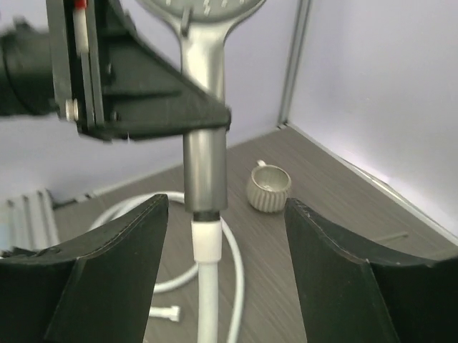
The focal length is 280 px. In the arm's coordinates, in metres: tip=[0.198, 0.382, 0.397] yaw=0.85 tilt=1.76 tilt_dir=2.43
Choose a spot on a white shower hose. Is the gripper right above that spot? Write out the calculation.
White shower hose: pixel (209, 292)
Going straight down, the gripper lands at: (221, 282)
Offset right in the picture ≈ -0.009 m
Offset up in the picture ≈ -0.007 m
Picture right, in the arm's axes = (cos(yaw), sin(yaw)) = (cos(0.85), sin(0.85)) = (0.660, 0.751)
Picture up, in the arm's axes = (-sin(yaw), cos(yaw)) = (-0.751, 0.660)
Move = offset right × picture right + offset up × picture up = -0.009 × (0.660, 0.751) + (-0.007) × (-0.751, 0.660) = (-0.001, -0.011) m
Goal = tip + move = (0.198, 0.382) + (-0.001, -0.011) = (0.197, 0.371) m
Length of the move = √((-0.001)² + (-0.011)²) = 0.011 m
Lined up (within 0.02 m)? 0.011 < 0.02, so yes
